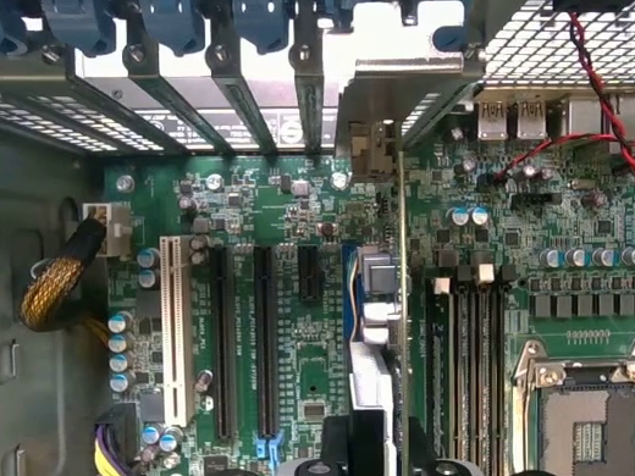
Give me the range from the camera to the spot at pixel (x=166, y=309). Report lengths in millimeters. About 218 millimeters from the camera.
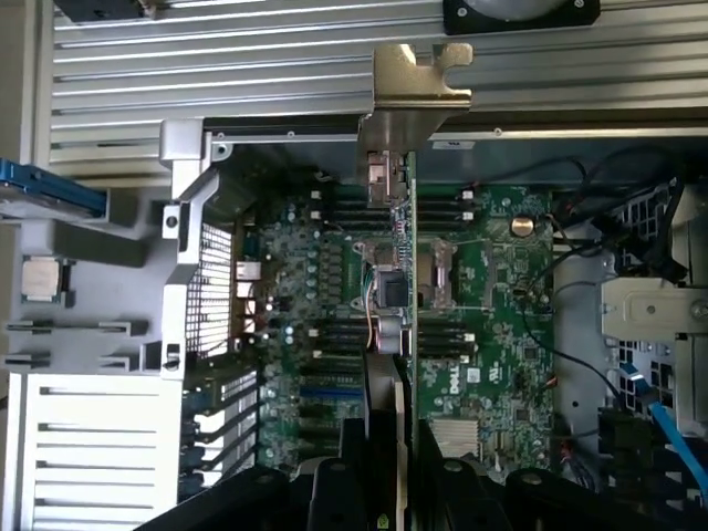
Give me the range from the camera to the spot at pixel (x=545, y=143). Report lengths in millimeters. About 292 millimeters from the camera.
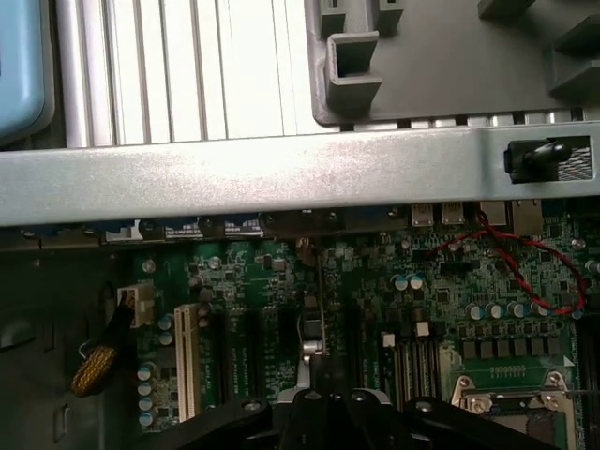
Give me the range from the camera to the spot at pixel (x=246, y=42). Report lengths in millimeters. About 256 millimeters from the camera.
